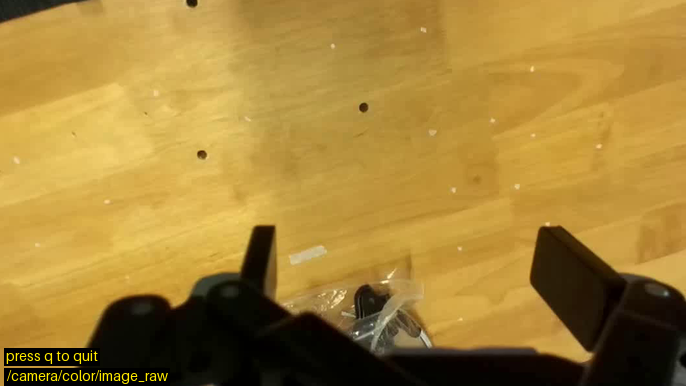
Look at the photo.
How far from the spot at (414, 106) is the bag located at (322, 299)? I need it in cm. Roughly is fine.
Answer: Around 24 centimetres, point to point.
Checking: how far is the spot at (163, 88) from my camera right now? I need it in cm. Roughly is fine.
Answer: The spot at (163, 88) sits about 43 centimetres away.
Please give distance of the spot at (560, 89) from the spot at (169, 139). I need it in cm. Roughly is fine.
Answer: About 39 centimetres.
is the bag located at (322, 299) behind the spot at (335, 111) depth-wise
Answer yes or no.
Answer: yes
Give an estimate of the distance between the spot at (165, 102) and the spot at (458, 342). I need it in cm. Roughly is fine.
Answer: Roughly 46 centimetres.
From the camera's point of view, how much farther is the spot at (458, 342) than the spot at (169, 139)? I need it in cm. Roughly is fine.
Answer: About 17 centimetres.
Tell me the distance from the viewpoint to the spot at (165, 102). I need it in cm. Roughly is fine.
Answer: I'd say 43 centimetres.
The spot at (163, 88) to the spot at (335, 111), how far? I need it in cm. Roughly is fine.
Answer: Somewhere around 16 centimetres.
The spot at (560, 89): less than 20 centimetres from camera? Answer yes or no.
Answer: no
